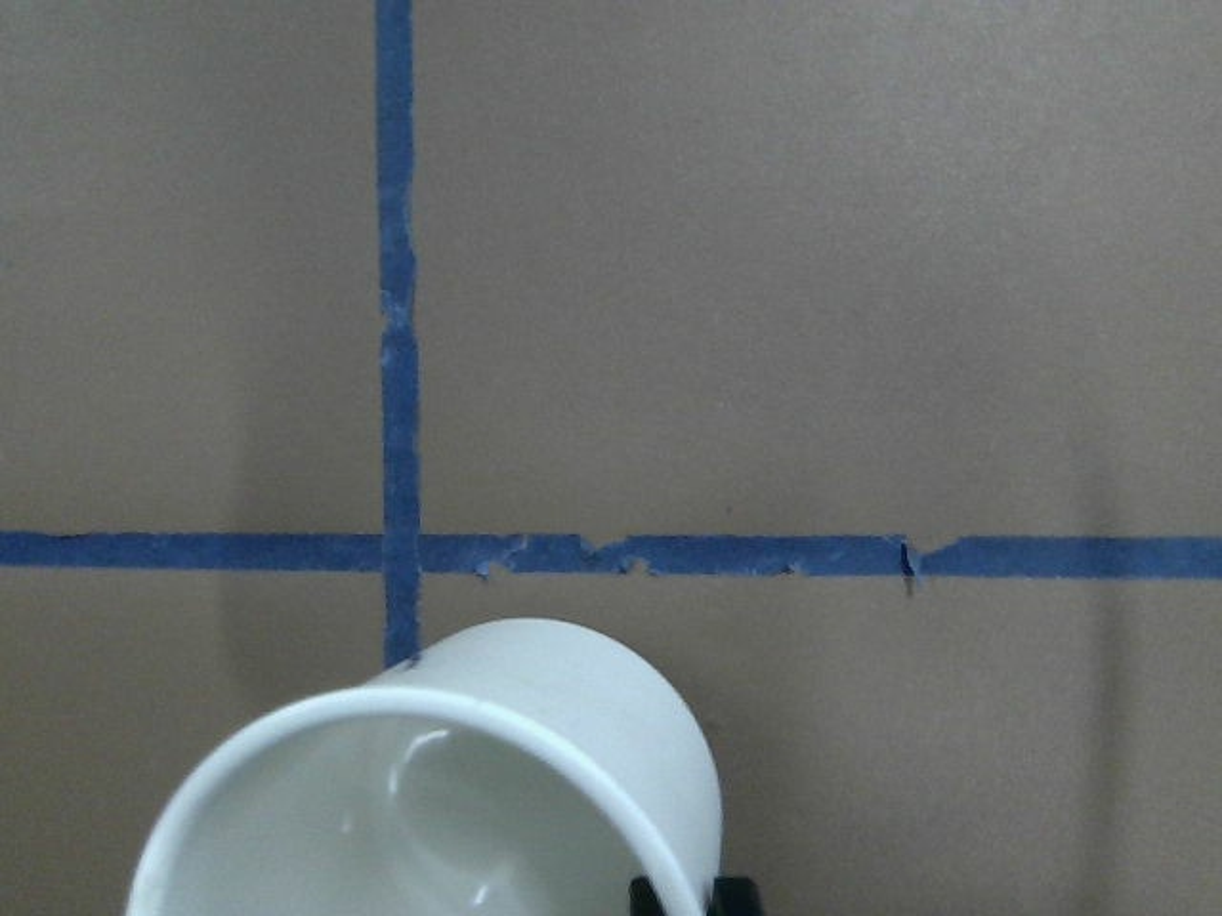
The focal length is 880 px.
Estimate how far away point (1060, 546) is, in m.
0.207
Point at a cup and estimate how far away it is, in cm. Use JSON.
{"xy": [583, 745], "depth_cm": 15.9}
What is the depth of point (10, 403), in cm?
24.0
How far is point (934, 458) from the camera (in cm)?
21.1
